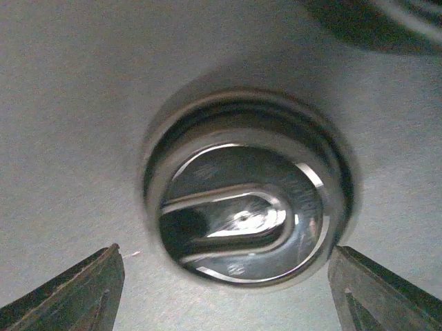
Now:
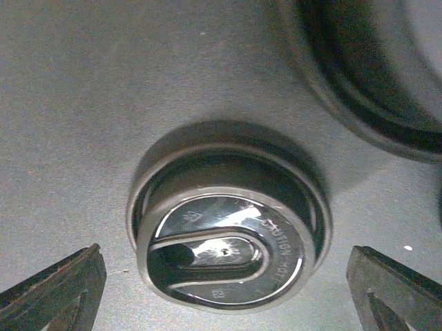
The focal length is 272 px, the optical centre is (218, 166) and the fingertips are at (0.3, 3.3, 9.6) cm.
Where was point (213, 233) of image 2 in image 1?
[228, 191]
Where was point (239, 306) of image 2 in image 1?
[259, 284]
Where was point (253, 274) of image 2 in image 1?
[274, 243]
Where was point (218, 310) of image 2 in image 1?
[236, 288]
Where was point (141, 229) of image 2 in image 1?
[152, 188]
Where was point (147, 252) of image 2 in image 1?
[159, 215]
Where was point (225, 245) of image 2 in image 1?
[242, 208]
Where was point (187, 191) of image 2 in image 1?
[199, 140]
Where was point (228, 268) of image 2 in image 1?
[247, 238]
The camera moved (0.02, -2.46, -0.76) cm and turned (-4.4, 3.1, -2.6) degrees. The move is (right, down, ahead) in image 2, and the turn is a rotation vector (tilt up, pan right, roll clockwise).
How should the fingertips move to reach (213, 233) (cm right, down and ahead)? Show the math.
In image 1: (228, 191)
Lens distortion: small
Corrected for the turn = (228, 191) rotated by (4.4, -3.1, 2.6) degrees = (213, 170)
Parallax in y = 170 − 233 = -63 px
Pixels from centre = 170 − 166 = 4 px
Depth = (focal length × move down − pixels from centre × move ahead) ÷ parallax = (272 × (-2.46) − 4 × (-0.76)) ÷ (-63) = (-669.12 − (-3.04)) ÷ (-63) = -666.08 ÷ (-63) = 10.6 cm
Right of the camera = (x − centre x) × depth ÷ focal length = (213 − 218) × 10.6 ÷ 272 = -0.2 cm
Down from the camera = (y − centre y) × depth ÷ focal length = (233 − 166) × 10.6 ÷ 272 = 2.6 cm
Offset = (right, down, depth) − fingertips = (-0.2, 2.6, 10.6) − (0.3, 3.3, 9.6) = (-0.5, -0.7, 1.0) cm
Between the fingers? maybe
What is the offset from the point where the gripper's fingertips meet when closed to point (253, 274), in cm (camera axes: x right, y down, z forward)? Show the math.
In image 1: (274, 243)
Lens distortion: small
Corrected for the turn = (274, 243) rotated by (4.4, -3.1, 2.6) degrees = (255, 222)
Parallax in y = 222 − 274 = -52 px
Pixels from centre = 222 − 166 = 56 px
Depth = (focal length × move down − pixels from centre × move ahead) ÷ parallax = (272 × (-2.46) − 56 × (-0.76)) ÷ (-52) = (-669.12 − (-42.56)) ÷ (-52) = -626.56 ÷ (-52) = 12.0 cm
Right of the camera = (x − centre x) × depth ÷ focal length = (253 − 218) × 12.0 ÷ 272 = 1.5 cm
Down from the camera = (y − centre y) × depth ÷ focal length = (274 − 166) × 12.0 ÷ 272 = 4.8 cm
Offset = (right, down, depth) − fingertips = (1.5, 4.8, 12.0) − (0.3, 3.3, 9.6) = (1.2, 1.5, 2.4) cm
Between the fingers? no
